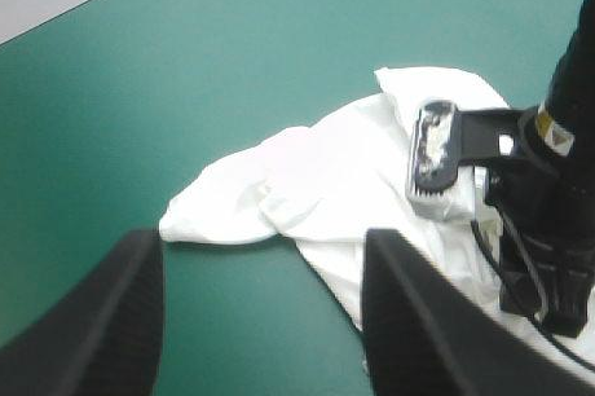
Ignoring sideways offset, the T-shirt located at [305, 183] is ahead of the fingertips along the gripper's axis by 0.380 m.
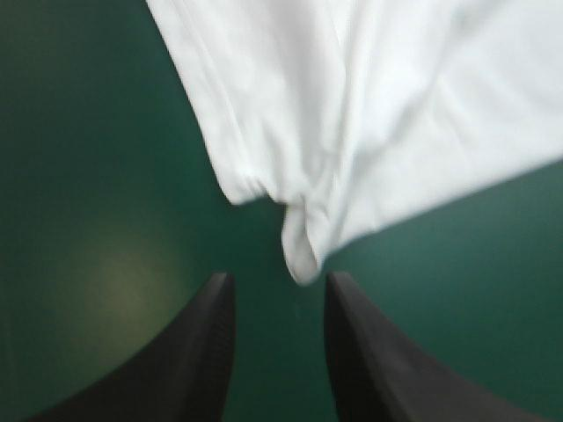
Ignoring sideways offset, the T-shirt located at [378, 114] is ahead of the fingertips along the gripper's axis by 0.150 m.
